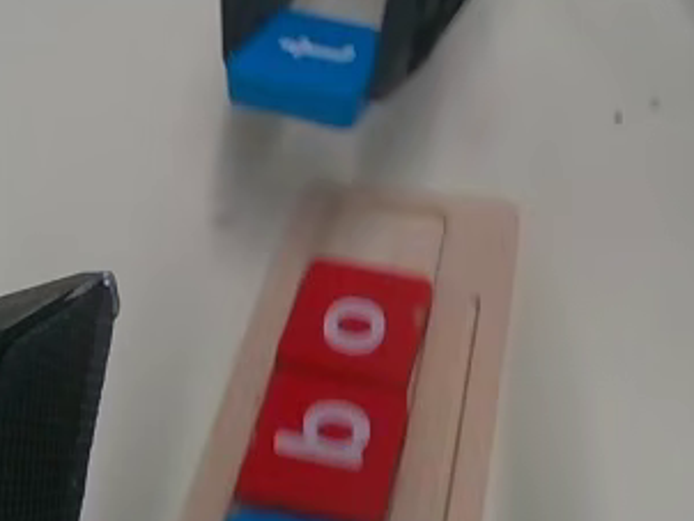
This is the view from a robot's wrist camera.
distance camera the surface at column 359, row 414 194 mm
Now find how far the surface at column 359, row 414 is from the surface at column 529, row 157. 96 mm
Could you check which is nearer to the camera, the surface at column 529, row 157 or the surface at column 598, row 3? the surface at column 529, row 157
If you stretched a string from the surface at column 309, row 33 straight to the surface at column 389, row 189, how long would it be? 55 mm
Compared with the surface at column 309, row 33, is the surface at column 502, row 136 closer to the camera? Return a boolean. false
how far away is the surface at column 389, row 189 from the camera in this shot 242 mm
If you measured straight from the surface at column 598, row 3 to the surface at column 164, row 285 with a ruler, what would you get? 169 mm
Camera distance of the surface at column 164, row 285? 231 mm
